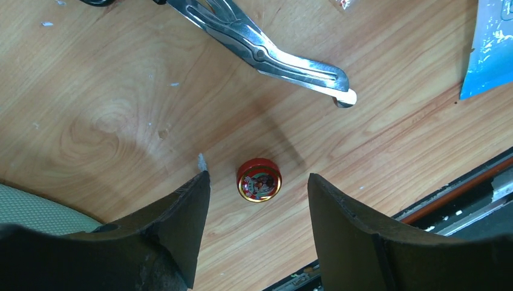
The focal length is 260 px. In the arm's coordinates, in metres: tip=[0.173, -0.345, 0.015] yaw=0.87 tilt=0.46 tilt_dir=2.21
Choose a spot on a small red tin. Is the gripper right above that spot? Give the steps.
Small red tin: pixel (259, 180)
Spot straight below the gripper: (258, 178)
Offset right in the picture ~ 0.000 m
Offset up in the picture ~ 0.001 m
Picture right, in the arm's axes = (cos(yaw), sin(yaw)) = (cos(0.87), sin(0.87)) = (0.645, 0.764)
Picture up, in the arm's axes = (-sin(yaw), cos(yaw)) = (-0.764, 0.645)
Move = offset right * picture right + offset up * picture up = 0.000 * (0.645, 0.764) + 0.001 * (-0.764, 0.645) = (-0.001, 0.001) m
Goal = tip + move = (0.173, -0.345) + (-0.001, 0.001) = (0.172, -0.344) m
Length of the move = sqrt((-0.001)**2 + 0.001**2) = 0.001 m
Lined up (within 0.02 m)? 0.001 < 0.02, so yes
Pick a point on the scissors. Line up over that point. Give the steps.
Scissors: pixel (266, 51)
Spot straight below the gripper: (258, 178)
Offset right in the picture ~ 0.002 m
Offset up in the picture ~ 0.069 m
Picture right, in the arm's axes = (cos(yaw), sin(yaw)) = (cos(0.87), sin(0.87)) = (0.645, 0.764)
Picture up, in the arm's axes = (-sin(yaw), cos(yaw)) = (-0.764, 0.645)
Move = offset right * picture right + offset up * picture up = 0.002 * (0.645, 0.764) + 0.069 * (-0.764, 0.645) = (-0.051, 0.046) m
Goal = tip + move = (0.173, -0.345) + (-0.051, 0.046) = (0.122, -0.299) m
Length of the move = sqrt((-0.051)**2 + 0.046**2) = 0.069 m
Lined up already (within 0.02 m)? 0.069 >= 0.02, so no
